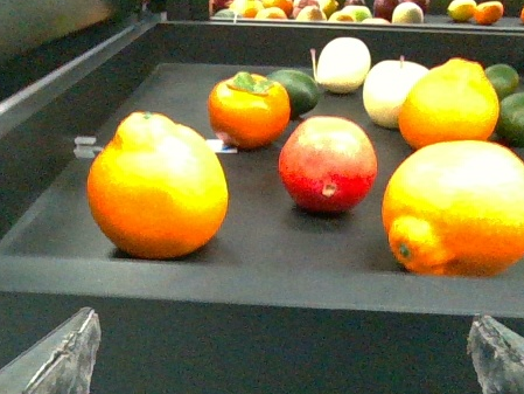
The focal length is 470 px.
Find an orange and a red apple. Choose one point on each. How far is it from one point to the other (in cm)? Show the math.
Orange: pixel (465, 204), depth ≈ 25.0 cm
Red apple: pixel (327, 157), depth ≈ 33.7 cm
Gap in the image plane ≈ 7.0 cm
Depth gap = 33.7 - 25.0 = 8.7 cm
Distance = sqrt(gap in the image plane^2 + depth gap^2) = sqrt(7.0^2 + 8.7^2) = 11.2 cm
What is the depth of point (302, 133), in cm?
35.6
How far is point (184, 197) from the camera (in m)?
0.27
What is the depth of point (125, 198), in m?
0.27
